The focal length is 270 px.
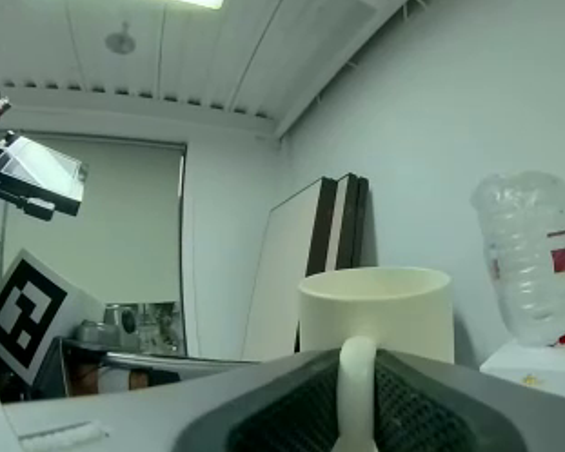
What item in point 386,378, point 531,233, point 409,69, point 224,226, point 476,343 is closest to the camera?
point 386,378

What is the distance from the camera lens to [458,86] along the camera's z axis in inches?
41.02

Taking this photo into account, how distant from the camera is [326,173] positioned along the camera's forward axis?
216.8 cm

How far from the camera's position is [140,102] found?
2.424 metres

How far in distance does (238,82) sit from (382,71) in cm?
134.3

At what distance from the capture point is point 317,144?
234.6 cm

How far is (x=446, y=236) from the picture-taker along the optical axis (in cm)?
111.7

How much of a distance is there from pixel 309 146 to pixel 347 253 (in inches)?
51.82

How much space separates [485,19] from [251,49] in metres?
1.681

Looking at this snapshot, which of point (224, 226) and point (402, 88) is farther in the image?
point (224, 226)

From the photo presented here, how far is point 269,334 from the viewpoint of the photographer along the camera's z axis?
1684mm

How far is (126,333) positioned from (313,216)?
1.943 metres

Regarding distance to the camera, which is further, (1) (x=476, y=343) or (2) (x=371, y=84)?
(2) (x=371, y=84)

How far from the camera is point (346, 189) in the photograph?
1593 millimetres

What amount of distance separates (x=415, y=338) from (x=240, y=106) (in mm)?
2963

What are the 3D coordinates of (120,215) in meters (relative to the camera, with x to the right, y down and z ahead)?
(-1.439, -0.087, 2.412)

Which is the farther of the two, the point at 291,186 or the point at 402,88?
the point at 291,186

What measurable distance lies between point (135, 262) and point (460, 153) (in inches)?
101.01

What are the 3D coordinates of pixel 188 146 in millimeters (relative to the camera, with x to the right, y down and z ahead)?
(-916, -742, 2617)

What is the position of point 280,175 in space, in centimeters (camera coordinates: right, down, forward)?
(-2.8, -53.4, 290.5)

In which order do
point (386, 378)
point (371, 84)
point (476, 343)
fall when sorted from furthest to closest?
point (371, 84), point (476, 343), point (386, 378)

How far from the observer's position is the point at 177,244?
2554 millimetres

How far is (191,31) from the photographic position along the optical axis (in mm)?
1781
